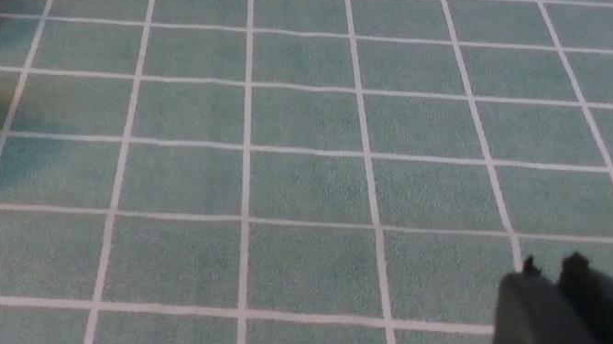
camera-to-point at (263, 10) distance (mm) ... 402
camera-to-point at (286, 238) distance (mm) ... 302
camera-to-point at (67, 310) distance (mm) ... 269
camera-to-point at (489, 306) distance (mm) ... 291
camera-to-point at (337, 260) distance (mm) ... 298
